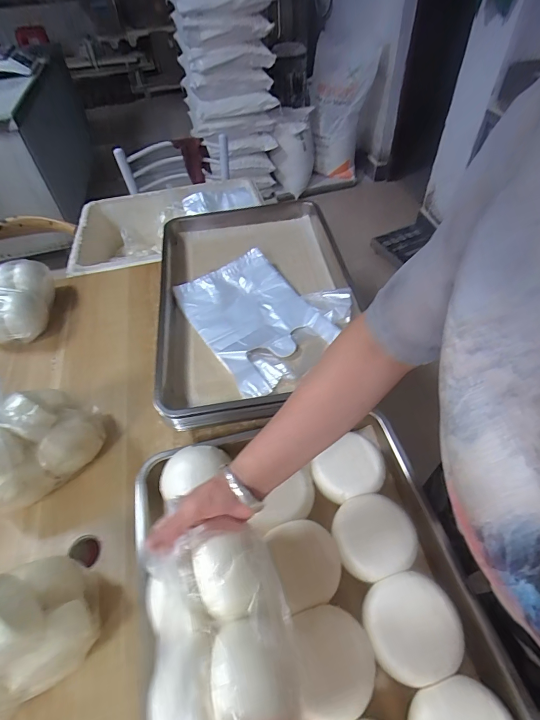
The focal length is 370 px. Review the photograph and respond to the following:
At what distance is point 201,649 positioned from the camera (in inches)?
12.41

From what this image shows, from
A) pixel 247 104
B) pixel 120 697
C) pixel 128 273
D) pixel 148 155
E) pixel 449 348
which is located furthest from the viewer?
pixel 247 104

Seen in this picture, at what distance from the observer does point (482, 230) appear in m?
0.231

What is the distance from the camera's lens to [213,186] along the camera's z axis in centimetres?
132.8

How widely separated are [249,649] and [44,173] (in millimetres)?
2705

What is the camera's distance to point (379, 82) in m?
2.243

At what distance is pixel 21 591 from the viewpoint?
1.340ft

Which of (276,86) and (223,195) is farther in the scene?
(276,86)

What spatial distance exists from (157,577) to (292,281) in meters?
0.663

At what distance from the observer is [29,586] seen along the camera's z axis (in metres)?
0.422

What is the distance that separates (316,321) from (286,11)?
226.6cm

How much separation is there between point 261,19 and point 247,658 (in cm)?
244.9

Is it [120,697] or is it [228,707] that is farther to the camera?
[120,697]

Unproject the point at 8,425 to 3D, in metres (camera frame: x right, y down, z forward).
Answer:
(-0.364, 0.091, 0.515)

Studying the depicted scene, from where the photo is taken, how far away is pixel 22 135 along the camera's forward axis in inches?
73.62

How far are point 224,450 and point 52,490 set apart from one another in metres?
0.287

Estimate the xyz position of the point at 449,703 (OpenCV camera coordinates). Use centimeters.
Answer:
(18.0, 34.5, 37.1)

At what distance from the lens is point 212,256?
38.06 inches

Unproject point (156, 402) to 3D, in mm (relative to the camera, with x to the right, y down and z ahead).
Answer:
(-179, 68, 584)

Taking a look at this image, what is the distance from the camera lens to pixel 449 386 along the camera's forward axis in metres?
0.253

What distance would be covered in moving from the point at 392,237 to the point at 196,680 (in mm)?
2083

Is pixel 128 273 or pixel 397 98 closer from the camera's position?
pixel 128 273

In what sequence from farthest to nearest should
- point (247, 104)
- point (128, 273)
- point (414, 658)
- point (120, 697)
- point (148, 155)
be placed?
point (247, 104) > point (148, 155) > point (128, 273) > point (120, 697) > point (414, 658)
